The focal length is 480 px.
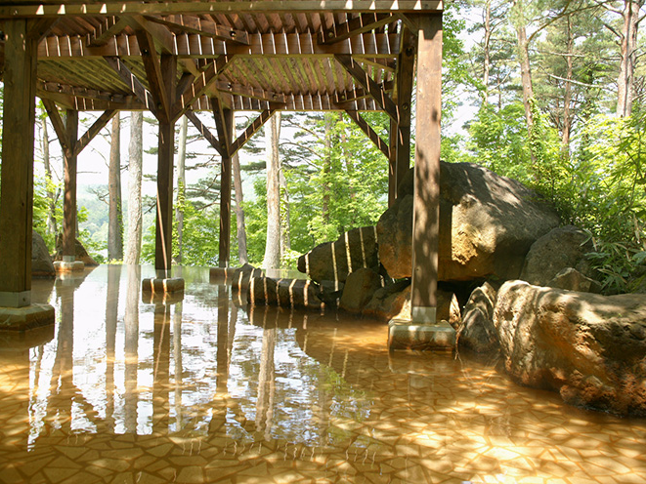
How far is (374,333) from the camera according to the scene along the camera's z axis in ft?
18.7

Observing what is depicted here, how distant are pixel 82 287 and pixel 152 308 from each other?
2.86m

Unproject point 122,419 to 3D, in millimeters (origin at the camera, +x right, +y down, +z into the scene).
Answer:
(-1156, 1023, 2753)

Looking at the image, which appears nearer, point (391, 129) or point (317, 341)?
point (317, 341)

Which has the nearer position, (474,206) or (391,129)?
(474,206)

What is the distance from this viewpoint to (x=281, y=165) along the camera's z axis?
80.1 ft

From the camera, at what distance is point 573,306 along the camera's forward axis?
3297mm

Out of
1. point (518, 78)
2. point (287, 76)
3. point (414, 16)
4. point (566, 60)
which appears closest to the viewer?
point (414, 16)

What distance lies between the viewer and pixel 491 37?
24.2m

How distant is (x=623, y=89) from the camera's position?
13707 millimetres

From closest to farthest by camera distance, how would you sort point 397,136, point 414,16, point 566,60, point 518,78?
point 414,16 < point 397,136 < point 566,60 < point 518,78

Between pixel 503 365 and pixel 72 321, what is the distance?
187 inches

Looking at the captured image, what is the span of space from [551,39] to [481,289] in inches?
828

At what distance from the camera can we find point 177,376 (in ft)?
12.0

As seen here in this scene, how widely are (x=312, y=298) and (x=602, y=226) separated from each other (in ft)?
13.2

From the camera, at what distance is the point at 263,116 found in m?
10.8

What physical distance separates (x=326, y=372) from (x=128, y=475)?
199 centimetres

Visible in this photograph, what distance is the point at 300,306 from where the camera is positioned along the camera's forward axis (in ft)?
24.4

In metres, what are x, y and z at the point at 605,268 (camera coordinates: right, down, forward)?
(2.96, 0.28, 5.07)

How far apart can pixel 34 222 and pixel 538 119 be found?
49.3 ft

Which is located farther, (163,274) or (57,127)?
(57,127)

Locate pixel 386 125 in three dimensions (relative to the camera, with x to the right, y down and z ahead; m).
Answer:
(2.40, -4.42, 18.20)

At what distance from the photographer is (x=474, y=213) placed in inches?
224
